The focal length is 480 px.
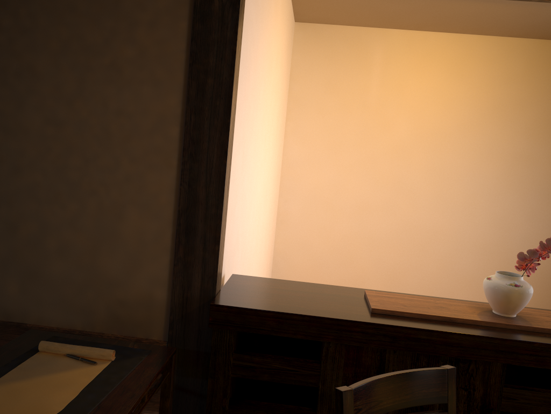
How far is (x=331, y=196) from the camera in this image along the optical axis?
540cm

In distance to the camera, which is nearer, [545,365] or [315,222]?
[545,365]

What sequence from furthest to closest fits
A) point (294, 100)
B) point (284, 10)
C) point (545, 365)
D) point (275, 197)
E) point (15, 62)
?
point (294, 100) > point (275, 197) > point (284, 10) > point (15, 62) > point (545, 365)

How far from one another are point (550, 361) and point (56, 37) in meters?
2.26

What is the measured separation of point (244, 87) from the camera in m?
2.33

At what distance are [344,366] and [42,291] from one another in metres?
1.28

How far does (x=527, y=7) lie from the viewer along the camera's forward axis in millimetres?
4206

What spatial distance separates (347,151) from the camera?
5.35 metres

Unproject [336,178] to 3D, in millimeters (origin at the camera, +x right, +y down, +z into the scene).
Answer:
(682, -163, 5376)

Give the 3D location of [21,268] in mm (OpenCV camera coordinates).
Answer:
(-1069, 317, 2006)

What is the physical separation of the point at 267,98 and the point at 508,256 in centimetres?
351

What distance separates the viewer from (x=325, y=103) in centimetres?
533

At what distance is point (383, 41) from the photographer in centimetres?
524

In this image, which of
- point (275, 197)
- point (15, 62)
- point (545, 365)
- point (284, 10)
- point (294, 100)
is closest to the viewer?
point (545, 365)

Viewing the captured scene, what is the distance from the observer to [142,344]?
187cm

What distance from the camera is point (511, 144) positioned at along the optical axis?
5.19 metres

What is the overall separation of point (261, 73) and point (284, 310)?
1603 millimetres

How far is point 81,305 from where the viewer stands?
1.99 m

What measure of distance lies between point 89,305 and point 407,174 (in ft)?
13.3

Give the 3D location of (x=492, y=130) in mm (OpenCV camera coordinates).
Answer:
(2362, -686, 5202)

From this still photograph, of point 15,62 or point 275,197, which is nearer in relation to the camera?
point 15,62

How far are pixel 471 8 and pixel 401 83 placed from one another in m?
1.09
